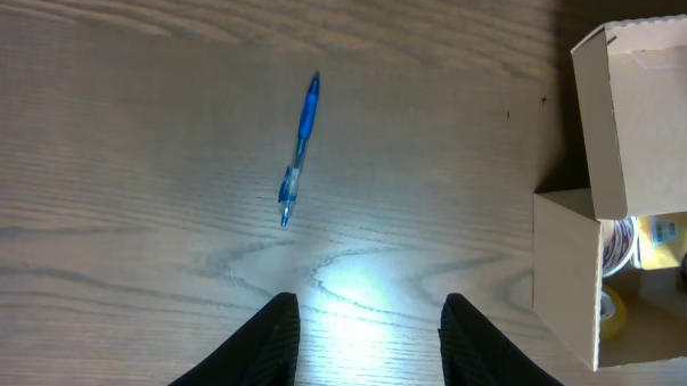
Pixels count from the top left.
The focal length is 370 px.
Query: In gripper-forward terms, how far away is the blue pen at (289, 186) from the tips? Use m.
Result: 0.244
Query: Is the gripper pointing at the blue pen at (289, 186) tightly enough, meaning within 0.046 m?
Result: No
